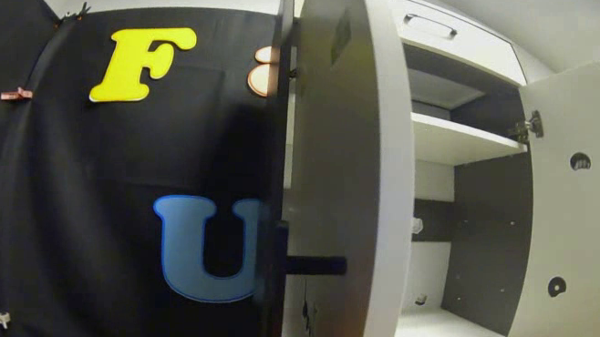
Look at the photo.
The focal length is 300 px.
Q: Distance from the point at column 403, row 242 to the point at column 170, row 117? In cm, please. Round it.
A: about 20 centimeters
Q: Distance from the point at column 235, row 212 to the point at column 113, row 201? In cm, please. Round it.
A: about 10 centimeters
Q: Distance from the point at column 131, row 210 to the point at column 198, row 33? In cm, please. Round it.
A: about 19 centimeters
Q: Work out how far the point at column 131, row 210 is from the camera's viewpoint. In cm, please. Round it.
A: about 20 centimeters
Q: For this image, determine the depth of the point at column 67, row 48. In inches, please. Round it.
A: about 9 inches
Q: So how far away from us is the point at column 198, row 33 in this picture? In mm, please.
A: about 241 millimeters
